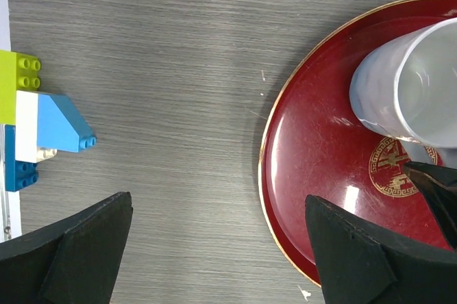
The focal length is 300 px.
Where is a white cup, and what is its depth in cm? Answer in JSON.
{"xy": [431, 87], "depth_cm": 25.8}
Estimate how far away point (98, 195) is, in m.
0.31
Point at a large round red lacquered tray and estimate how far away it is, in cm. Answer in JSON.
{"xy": [326, 159], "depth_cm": 30.1}
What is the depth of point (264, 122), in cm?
29.5
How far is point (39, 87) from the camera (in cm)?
28.8
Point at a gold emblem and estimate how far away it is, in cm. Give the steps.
Pixel: (388, 157)
Endpoints: (381, 140), (397, 197)
Apparent span = sqrt((397 - 381)**2 + (197 - 140)**2) = 59 px
True span ~ 6.4 cm
Depth = focal length * true span / apparent span = 300 * 6.4 / 59 = 32.5 cm
